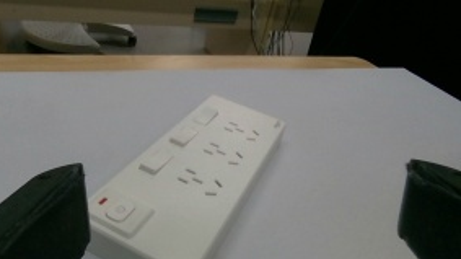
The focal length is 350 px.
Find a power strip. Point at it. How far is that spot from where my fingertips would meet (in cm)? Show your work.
Where the fingertips would meet: at (237, 180), depth ~ 11.4 cm
Power strip: at (165, 206), depth ~ 23.9 cm
Ahead = object depth - fingertip depth = 23.9 - 11.4 = 12.5 cm
Right of the fingertips ~ -3.8 cm
Down from the fingertips ~ 2.6 cm
Total distance = sqrt(ahead**2 + right**2 + down**2) = sqrt(12.5**2 + (-3.8)**2 + 2.6**2) = 13.3 cm
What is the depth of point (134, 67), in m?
0.50
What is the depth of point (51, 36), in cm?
174.6
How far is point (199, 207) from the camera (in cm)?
24.3
